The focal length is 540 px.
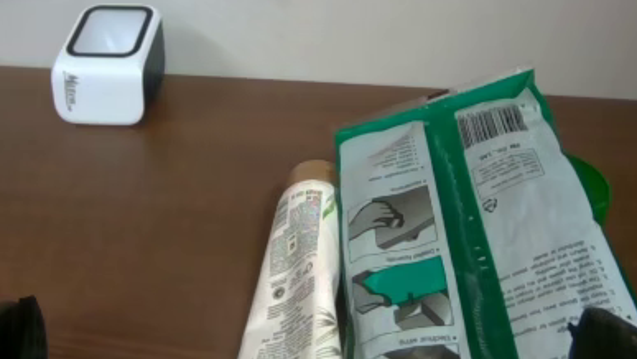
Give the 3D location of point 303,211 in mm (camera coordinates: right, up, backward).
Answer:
(-10, -20, -336)

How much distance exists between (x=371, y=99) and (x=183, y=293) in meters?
0.329

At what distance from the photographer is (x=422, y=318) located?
26.5cm

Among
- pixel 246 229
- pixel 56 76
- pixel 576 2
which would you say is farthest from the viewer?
pixel 576 2

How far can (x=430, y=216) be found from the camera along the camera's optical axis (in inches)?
11.89

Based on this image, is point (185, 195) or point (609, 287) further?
point (185, 195)

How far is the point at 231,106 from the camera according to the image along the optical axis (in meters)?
0.566

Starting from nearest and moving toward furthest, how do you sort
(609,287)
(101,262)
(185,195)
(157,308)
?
(609,287), (157,308), (101,262), (185,195)

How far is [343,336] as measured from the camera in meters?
0.279

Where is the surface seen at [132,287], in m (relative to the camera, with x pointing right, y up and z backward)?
(-0.119, -0.068, -0.341)

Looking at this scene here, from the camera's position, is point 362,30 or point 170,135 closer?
point 170,135

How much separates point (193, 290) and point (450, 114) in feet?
0.655

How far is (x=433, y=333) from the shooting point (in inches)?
10.11

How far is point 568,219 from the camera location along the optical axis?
254 millimetres

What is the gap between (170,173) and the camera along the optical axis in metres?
0.453

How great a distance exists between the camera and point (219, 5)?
58.9 centimetres

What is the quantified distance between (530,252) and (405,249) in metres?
0.065

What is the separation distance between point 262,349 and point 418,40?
420mm

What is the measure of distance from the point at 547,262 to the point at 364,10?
1.312 ft

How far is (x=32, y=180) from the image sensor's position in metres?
0.437

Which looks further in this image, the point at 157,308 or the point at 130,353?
the point at 157,308

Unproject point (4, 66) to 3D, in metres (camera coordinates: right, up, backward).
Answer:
(-0.395, 0.141, -0.643)

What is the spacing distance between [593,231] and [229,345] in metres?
0.197
